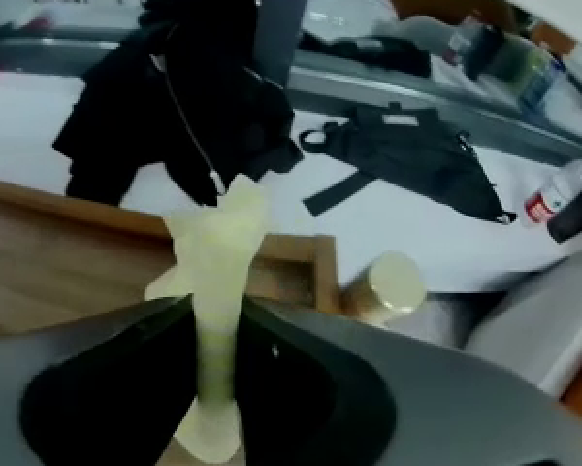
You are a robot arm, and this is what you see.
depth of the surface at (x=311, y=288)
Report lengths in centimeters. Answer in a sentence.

The estimated depth of the surface at (x=311, y=288) from the camera is 14.2 centimeters.

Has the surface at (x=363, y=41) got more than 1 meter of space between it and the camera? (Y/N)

N

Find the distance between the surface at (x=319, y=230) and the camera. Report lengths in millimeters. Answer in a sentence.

Looking through the camera, the surface at (x=319, y=230) is about 501 millimeters away.

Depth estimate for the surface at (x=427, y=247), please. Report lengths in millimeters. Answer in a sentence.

Seen from the camera, the surface at (x=427, y=247) lies at a depth of 535 millimeters.

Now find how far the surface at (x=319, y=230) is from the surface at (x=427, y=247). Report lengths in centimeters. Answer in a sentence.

The straight-line distance between the surface at (x=427, y=247) and the surface at (x=319, y=230) is 20.3 centimeters.

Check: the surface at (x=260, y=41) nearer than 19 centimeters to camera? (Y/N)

N

